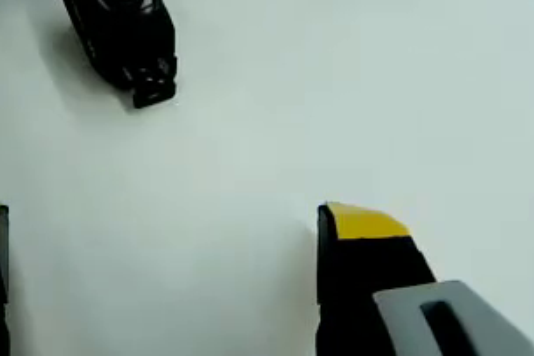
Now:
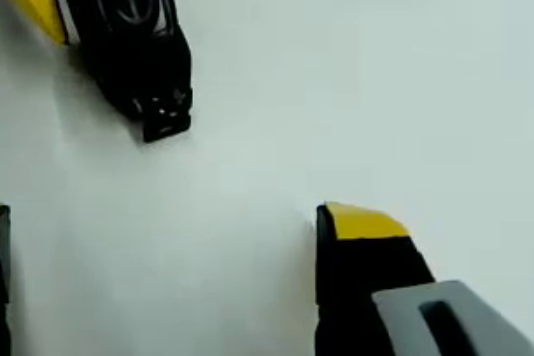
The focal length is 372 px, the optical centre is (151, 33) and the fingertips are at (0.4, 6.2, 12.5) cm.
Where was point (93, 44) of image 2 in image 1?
[89, 20]
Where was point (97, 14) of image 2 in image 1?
out of view
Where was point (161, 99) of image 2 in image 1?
[149, 69]
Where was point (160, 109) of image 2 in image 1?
[148, 78]
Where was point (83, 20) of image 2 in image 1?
out of view
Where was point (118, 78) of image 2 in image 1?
[109, 50]
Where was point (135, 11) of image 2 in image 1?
out of view
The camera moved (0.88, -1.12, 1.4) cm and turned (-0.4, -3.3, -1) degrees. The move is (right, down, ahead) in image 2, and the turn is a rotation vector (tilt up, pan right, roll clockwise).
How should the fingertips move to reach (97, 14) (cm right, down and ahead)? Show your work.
In image 1: out of view, so can't triangulate
Depth by eye ~ 15.5 cm
Right of the camera = (x - centre x) * depth / focal length = (97 - 151) * 15.5 / 372 = -2.2 cm
Down from the camera = (y - centre y) * depth / focal length = (14 - 33) * 15.5 / 372 = -0.8 cm
Offset = (right, down, depth) - fingertips = (-2.2, -0.8, 15.5) - (0.4, 6.2, 12.5) = (-2.6, -7.0, 3.0) cm
Between the fingers? no
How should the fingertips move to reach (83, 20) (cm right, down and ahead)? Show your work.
In image 1: out of view, so can't triangulate
Depth by eye ~ 16.4 cm
Right of the camera = (x - centre x) * depth / focal length = (83 - 151) * 16.4 / 372 = -3.0 cm
Down from the camera = (y - centre y) * depth / focal length = (20 - 33) * 16.4 / 372 = -0.6 cm
Offset = (right, down, depth) - fingertips = (-3.0, -0.6, 16.4) - (0.4, 6.2, 12.5) = (-3.4, -6.8, 3.9) cm
Between the fingers? no
